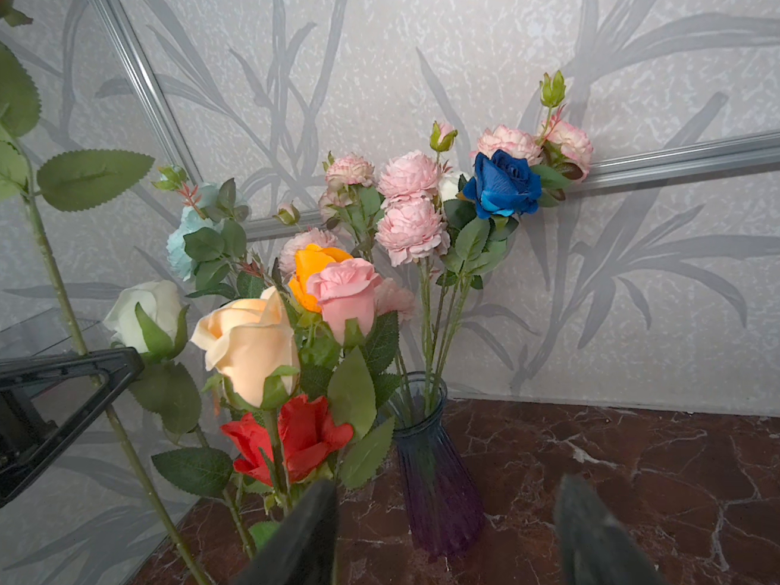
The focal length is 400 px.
With respect to the dark vase, the cream rose @ (245, 338) is positioned to the left in the frame.
The side of the image the blue rose @ (503, 189) must move toward to reach the cream rose @ (245, 338) is the left.
The vertical direction in the picture that takes the dark vase to the cream rose @ (245, 338) is up.
Toward the cream rose @ (245, 338), the blue rose @ (503, 189) must move in the image in this vertical direction: down.
Pushing the dark vase to the cream rose @ (245, 338) moves it, in depth from the camera, closer
Judged by distance to the camera, the cream rose @ (245, 338) versus the blue rose @ (503, 189) is closer.
